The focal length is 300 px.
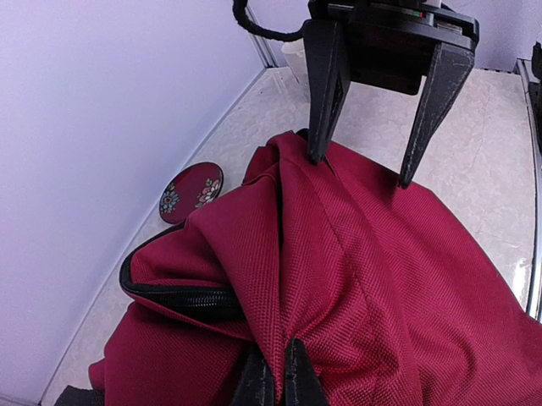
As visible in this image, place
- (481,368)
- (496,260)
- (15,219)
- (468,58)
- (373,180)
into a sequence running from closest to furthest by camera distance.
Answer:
(481,368), (468,58), (373,180), (496,260), (15,219)

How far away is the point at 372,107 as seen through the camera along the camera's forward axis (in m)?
0.57

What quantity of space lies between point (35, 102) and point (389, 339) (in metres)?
0.62

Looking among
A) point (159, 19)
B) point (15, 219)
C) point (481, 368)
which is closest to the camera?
point (481, 368)

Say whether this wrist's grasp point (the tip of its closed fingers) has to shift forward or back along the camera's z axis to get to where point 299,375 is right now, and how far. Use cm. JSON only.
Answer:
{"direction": "back", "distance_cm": 2.6}

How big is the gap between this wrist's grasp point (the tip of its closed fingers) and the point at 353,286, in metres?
0.04

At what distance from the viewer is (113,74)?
1.738 ft

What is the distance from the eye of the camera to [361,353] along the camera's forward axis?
0.09 metres

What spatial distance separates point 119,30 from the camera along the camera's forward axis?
0.51 meters

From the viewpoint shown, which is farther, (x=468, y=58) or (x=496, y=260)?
(x=496, y=260)

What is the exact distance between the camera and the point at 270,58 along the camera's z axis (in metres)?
0.90

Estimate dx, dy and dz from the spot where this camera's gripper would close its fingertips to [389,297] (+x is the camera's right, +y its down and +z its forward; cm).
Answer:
(4.1, -1.7, 0.5)

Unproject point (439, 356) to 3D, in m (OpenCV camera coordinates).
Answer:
(0.068, 0.062, 0.098)

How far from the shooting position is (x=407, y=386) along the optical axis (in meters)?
0.08

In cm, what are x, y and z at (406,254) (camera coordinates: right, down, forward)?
(6.2, 2.3, 12.7)

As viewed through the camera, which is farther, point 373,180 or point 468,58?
point 373,180

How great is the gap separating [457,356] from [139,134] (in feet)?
2.20

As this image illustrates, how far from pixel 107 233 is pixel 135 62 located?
382 millimetres

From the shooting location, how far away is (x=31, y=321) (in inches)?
17.51

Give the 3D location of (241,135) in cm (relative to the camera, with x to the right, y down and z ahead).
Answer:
(-7.0, -15.9, 68.6)

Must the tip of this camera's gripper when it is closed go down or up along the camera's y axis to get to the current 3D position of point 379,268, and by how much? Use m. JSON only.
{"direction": "up", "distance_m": 0.026}

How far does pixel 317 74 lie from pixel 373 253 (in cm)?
9.5

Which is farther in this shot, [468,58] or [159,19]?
[159,19]

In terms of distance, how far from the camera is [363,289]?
0.10 m

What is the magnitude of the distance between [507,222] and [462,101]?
282 millimetres

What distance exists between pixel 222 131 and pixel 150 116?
18.8 cm

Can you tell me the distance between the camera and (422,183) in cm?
42.1
